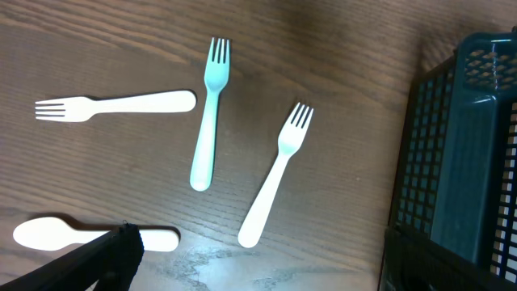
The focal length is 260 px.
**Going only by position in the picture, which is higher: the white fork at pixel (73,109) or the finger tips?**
the white fork at pixel (73,109)

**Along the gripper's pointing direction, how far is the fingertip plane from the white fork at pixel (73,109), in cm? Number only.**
19

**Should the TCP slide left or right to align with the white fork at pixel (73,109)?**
left

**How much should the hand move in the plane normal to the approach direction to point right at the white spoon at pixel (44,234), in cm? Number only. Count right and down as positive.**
(-22, 13)

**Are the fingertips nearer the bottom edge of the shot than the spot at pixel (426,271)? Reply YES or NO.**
NO

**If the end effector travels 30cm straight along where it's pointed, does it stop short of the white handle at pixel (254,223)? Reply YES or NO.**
NO

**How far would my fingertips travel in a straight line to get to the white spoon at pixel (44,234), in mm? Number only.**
285

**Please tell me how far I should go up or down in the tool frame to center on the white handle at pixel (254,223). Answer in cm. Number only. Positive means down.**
13

